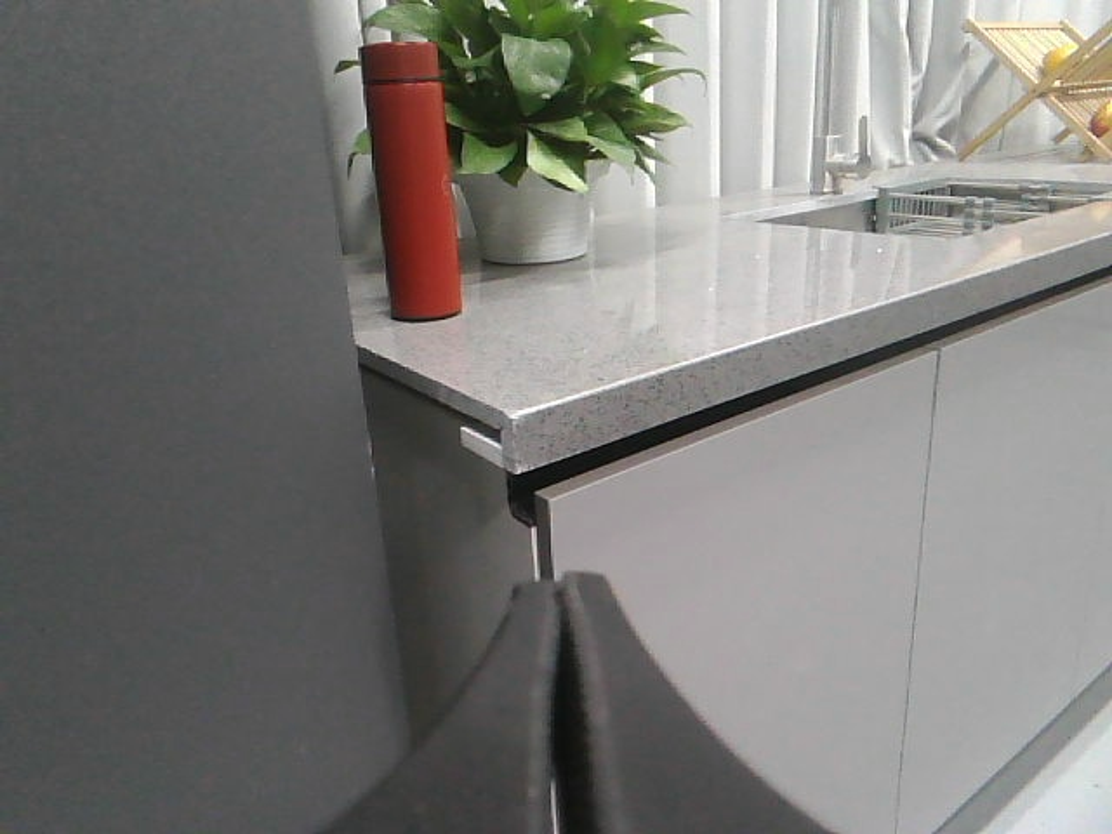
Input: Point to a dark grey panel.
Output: (158,436)
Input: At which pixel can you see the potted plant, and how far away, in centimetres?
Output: (523,105), 92.1 cm
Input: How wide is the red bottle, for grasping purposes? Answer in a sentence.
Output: The red bottle measures 6.8 cm across.
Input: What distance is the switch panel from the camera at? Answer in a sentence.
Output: I don't see a switch panel.
